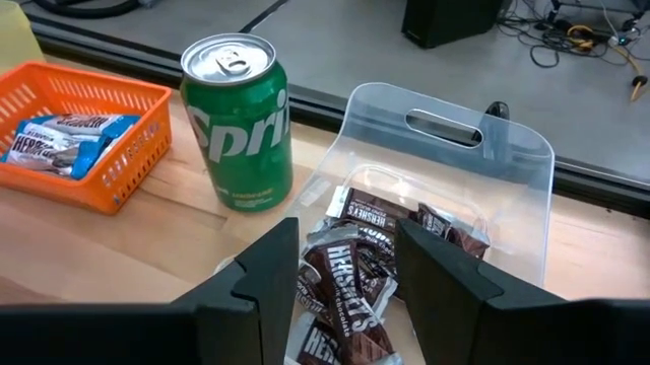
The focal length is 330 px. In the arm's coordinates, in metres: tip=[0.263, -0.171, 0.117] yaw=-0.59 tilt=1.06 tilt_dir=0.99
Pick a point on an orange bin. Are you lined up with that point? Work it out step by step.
Orange bin: pixel (46, 89)
Where the gripper would land if lowered vertically: (346, 325)
Gap right in the image ~ -0.276 m
Gap up in the image ~ 0.210 m
Image right, in the arm's axes = (cos(yaw), sin(yaw)) = (cos(-0.59), sin(-0.59)) = (0.831, -0.556)
Image up, in the arm's axes = (-sin(yaw), cos(yaw)) = (0.556, 0.831)
Move = gap right * image right + gap up * image up = -0.276 * (0.831, -0.556) + 0.210 * (0.556, 0.831) = (-0.113, 0.328) m
New position = tip + move = (0.263, -0.171) + (-0.113, 0.328) = (0.150, 0.157) m
Length of the move = sqrt((-0.113)**2 + 0.328**2) = 0.347 m
Lined up (within 0.02 m)? 0.347 >= 0.02, so no
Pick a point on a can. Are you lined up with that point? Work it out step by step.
Can: pixel (234, 86)
Where the gripper would land if lowered vertically: (346, 325)
Gap right in the image ~ -0.060 m
Gap up in the image ~ 0.098 m
Image right, in the arm's axes = (cos(yaw), sin(yaw)) = (cos(-0.59), sin(-0.59)) = (0.831, -0.556)
Image up, in the arm's axes = (-sin(yaw), cos(yaw)) = (0.556, 0.831)
Move = gap right * image right + gap up * image up = -0.060 * (0.831, -0.556) + 0.098 * (0.556, 0.831) = (0.005, 0.115) m
New position = tip + move = (0.263, -0.171) + (0.005, 0.115) = (0.268, -0.056) m
Length of the move = sqrt(0.005**2 + 0.115**2) = 0.115 m
Lined up (within 0.02 m)? 0.115 >= 0.02, so no
